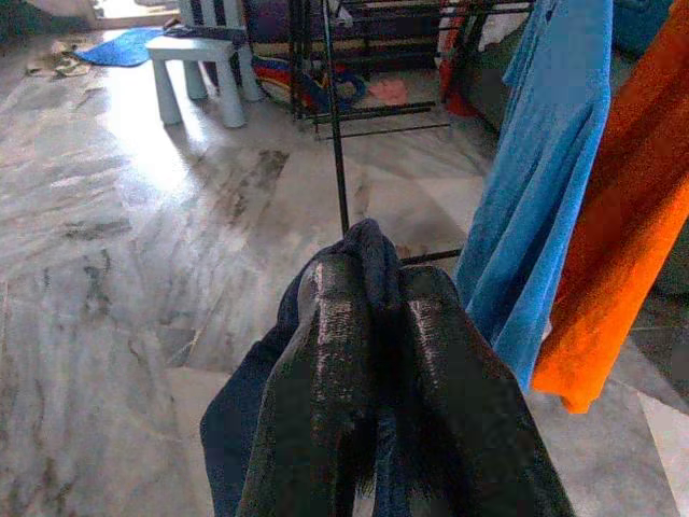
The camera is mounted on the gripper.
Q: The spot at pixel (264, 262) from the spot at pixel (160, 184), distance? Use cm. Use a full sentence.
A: Going straight from the spot at pixel (264, 262) to the spot at pixel (160, 184) covers 49.3 centimetres.
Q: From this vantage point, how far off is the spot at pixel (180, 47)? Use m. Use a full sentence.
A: Seen from the camera, the spot at pixel (180, 47) lies at a depth of 1.439 metres.
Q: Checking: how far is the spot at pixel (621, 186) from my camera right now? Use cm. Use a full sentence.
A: The distance between the lens and the spot at pixel (621, 186) is 46.5 centimetres.
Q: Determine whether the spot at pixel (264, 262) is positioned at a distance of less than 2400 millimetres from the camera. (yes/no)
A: yes
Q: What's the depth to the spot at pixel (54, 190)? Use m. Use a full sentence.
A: The spot at pixel (54, 190) sits 1.303 metres from the camera.
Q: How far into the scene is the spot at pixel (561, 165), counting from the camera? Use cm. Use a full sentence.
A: The distance between the lens and the spot at pixel (561, 165) is 32.8 centimetres.
